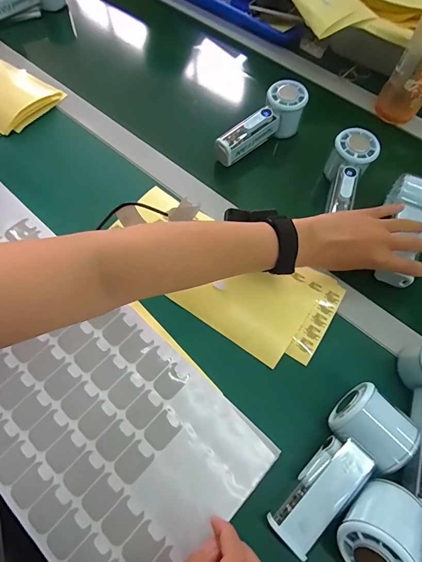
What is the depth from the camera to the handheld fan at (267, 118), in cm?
48.9
